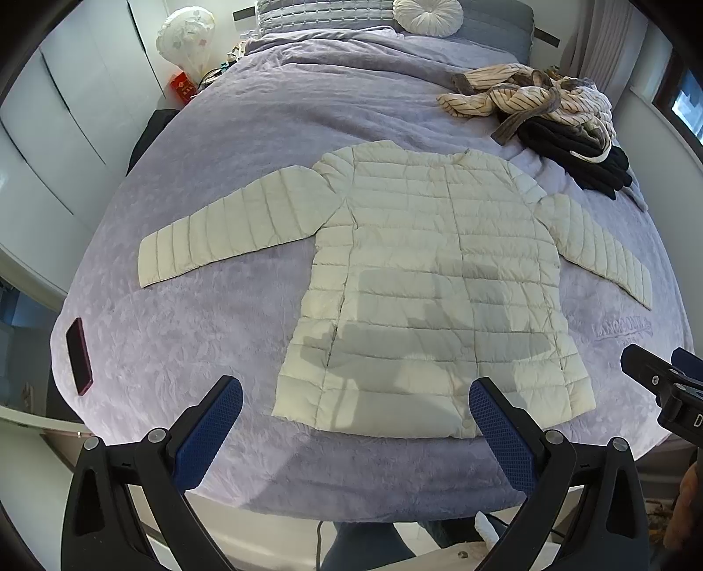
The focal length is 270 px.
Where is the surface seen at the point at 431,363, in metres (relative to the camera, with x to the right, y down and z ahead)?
(0.087, 0.074, 0.298)

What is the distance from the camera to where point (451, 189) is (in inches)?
17.40

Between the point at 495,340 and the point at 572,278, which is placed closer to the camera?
the point at 495,340

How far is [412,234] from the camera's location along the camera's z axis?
1.288 feet

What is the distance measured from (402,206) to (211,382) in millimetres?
389

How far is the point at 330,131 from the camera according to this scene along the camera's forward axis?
0.559 m

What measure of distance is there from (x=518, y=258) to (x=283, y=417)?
0.402 m

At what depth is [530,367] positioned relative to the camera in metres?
0.292

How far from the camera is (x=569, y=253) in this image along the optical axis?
0.377 meters

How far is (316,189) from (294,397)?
0.333 meters

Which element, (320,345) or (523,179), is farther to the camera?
(523,179)

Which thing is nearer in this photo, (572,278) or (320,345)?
(320,345)

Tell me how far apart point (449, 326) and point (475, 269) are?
104mm

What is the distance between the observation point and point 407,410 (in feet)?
0.884

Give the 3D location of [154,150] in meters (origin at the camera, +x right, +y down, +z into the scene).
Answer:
(-0.632, -0.464, 0.579)

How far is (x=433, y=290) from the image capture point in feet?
1.134

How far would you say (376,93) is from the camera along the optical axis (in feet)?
2.195

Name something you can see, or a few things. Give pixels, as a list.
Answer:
- phone (79, 357)
